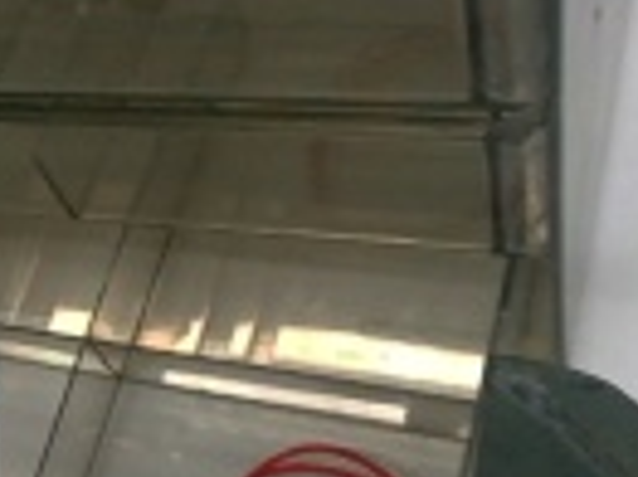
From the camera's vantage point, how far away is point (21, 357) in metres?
0.21

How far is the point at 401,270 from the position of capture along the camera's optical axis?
0.679ft

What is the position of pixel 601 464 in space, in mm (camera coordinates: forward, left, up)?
(84, -21, -18)

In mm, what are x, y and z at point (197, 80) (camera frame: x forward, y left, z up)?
(142, 16, 21)

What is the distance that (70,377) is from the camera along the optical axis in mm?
208

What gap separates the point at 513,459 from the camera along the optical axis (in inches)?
3.80

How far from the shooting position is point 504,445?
0.324 ft

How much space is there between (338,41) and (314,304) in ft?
0.28

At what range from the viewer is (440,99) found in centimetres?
13.4

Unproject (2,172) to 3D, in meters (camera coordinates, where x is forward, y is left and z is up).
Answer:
(0.174, 0.053, 0.011)

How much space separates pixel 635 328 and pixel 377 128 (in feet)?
0.25

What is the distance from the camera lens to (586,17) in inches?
5.74

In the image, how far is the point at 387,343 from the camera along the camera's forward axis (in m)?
0.20

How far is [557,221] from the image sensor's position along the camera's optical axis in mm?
150
